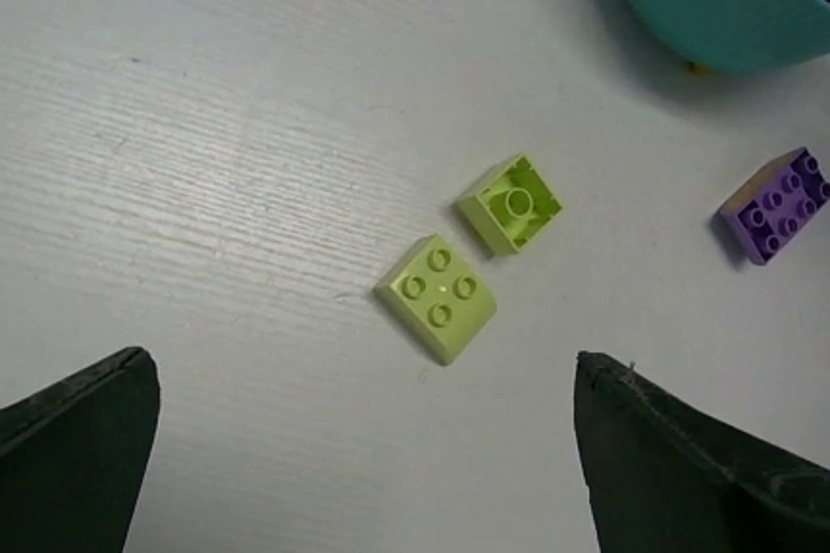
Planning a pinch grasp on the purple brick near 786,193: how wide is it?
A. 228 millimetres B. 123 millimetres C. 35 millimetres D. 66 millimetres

C. 35 millimetres

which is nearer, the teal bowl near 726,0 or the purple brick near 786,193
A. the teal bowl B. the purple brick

A. the teal bowl

